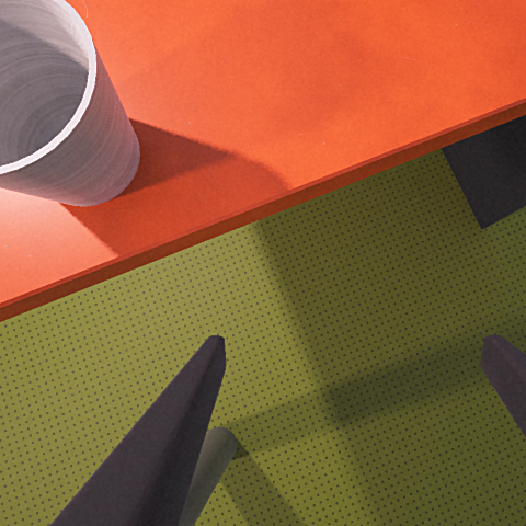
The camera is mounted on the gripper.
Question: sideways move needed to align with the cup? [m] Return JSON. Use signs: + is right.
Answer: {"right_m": -0.172}

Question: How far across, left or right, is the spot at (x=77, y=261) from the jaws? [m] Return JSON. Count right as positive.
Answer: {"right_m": -0.146}

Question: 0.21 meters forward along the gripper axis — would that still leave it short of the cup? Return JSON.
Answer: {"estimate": false}

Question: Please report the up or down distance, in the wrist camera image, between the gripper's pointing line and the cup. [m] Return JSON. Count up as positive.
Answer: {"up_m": 0.071}

